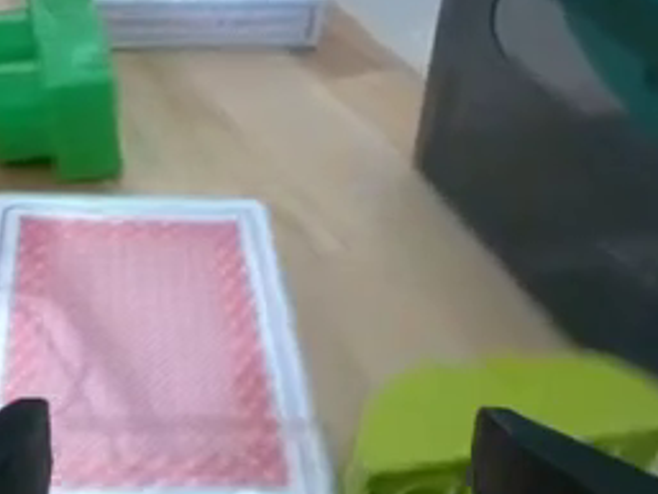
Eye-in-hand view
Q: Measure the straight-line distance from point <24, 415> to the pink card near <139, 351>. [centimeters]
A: Approximately 6.4 centimeters
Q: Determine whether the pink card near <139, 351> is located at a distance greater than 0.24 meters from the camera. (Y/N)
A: N
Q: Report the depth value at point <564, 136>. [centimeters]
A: Approximately 20.4 centimeters
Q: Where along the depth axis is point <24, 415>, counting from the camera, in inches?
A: Approximately 3.7 inches
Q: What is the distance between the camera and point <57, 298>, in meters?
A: Approximately 0.165 meters
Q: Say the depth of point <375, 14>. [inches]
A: Approximately 13.1 inches
